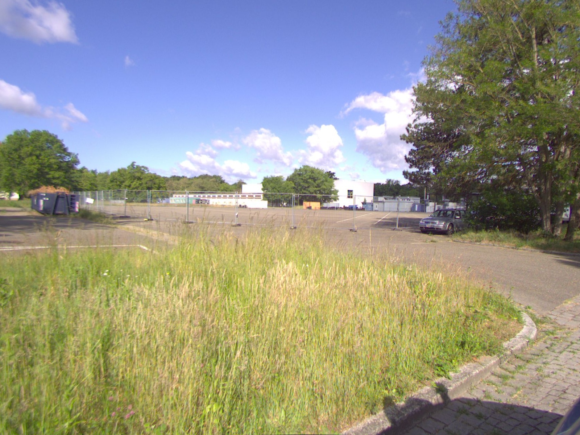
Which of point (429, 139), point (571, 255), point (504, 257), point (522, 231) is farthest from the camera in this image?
point (429, 139)

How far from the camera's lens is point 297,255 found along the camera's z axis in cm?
561

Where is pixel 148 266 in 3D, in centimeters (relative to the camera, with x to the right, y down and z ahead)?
(-176, 59, 461)

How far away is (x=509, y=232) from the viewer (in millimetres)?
15457

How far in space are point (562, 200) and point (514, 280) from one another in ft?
35.0

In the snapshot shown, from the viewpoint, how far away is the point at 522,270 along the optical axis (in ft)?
28.2

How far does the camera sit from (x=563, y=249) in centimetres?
1291

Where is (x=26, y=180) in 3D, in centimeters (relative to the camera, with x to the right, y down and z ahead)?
(-4401, -603, 6252)

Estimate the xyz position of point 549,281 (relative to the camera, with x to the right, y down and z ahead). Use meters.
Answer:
(5.56, 1.32, 7.45)

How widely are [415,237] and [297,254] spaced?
495 inches

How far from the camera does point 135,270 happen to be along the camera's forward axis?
5058mm

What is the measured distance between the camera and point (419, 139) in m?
24.9

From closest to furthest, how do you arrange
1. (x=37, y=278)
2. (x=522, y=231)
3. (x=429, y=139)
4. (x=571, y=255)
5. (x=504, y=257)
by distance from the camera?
(x=37, y=278)
(x=504, y=257)
(x=571, y=255)
(x=522, y=231)
(x=429, y=139)

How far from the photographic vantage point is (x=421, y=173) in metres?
23.7

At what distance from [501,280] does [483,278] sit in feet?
1.14

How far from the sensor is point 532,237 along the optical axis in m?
15.0

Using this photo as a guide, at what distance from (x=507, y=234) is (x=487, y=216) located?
3.76 m

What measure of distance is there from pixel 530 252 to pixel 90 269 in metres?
13.6

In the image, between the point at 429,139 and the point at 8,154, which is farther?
the point at 8,154

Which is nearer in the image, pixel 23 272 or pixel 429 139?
pixel 23 272

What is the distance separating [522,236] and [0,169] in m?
75.4

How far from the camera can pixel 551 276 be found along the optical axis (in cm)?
795

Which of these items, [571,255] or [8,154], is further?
[8,154]
